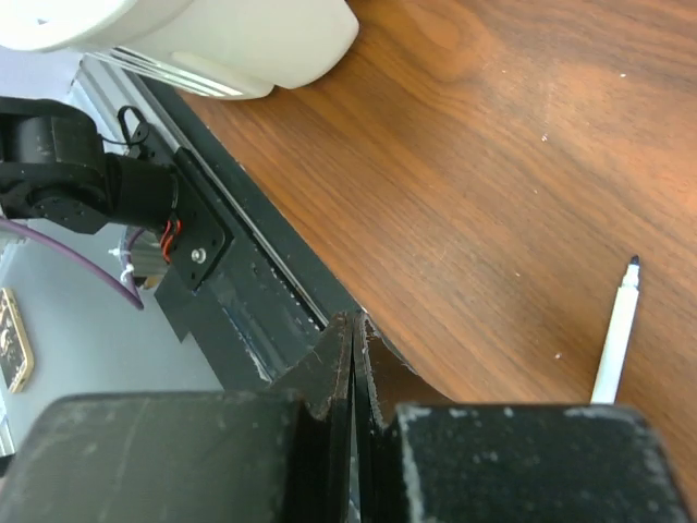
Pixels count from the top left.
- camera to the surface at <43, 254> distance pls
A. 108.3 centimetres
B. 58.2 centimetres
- B. 58.2 centimetres
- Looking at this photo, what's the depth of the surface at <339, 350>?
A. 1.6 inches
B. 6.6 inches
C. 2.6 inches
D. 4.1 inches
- D. 4.1 inches
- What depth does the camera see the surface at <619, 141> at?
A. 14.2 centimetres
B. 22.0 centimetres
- B. 22.0 centimetres
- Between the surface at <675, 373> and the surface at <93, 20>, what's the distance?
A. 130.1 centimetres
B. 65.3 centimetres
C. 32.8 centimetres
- C. 32.8 centimetres
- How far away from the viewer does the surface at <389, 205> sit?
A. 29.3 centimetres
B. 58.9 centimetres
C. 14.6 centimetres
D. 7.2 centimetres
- A. 29.3 centimetres
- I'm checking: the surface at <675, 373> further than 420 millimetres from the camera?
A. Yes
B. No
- B. No
